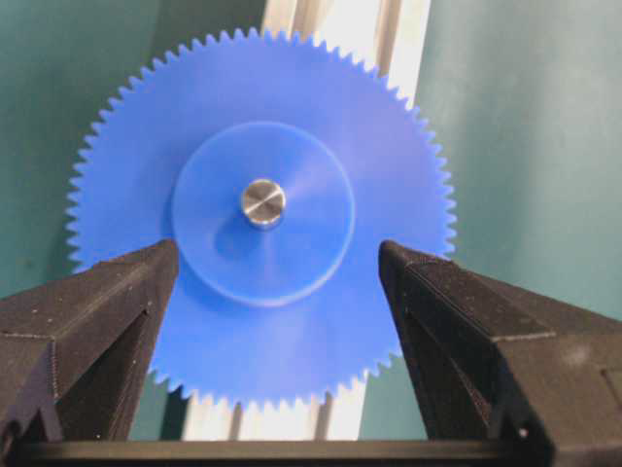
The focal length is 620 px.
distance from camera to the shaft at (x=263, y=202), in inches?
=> Looks like 5.7 in.
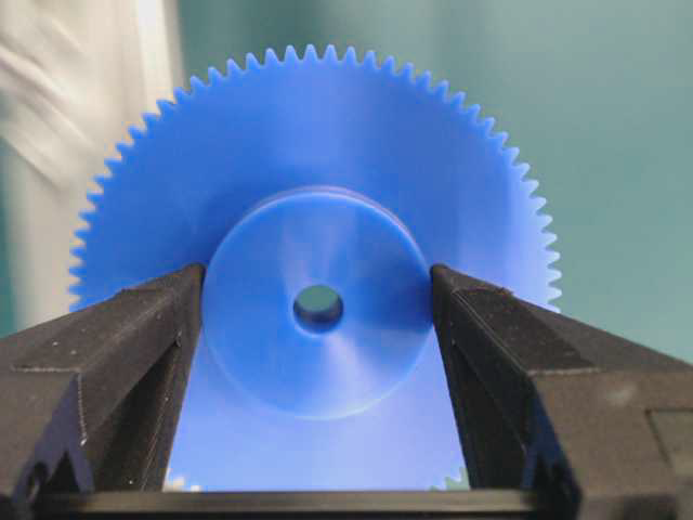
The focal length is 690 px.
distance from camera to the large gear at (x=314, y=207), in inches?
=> Looks like 6.3 in.
